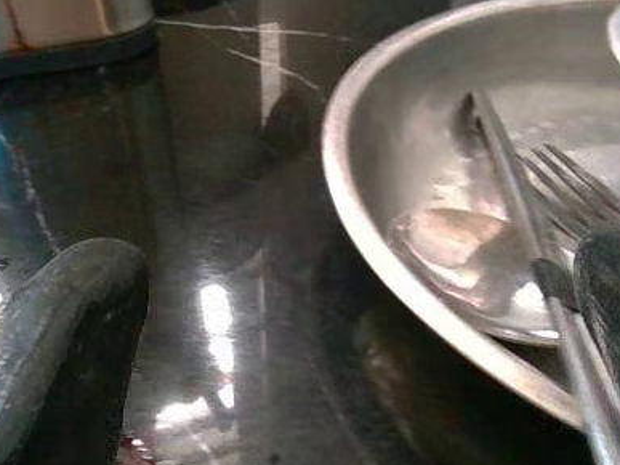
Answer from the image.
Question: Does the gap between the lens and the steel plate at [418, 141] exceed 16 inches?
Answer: no

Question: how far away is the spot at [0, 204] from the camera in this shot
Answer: ~7.9 inches

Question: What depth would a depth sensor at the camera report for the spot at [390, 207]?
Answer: ~7.1 inches

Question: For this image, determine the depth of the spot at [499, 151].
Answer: ~7.7 inches

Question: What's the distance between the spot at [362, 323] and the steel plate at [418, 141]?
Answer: ~2.5 inches

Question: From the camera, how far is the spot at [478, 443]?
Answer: ~5.5 inches

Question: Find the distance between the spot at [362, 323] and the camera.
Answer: ~6.6 inches

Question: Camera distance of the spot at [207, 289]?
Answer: ~6.9 inches

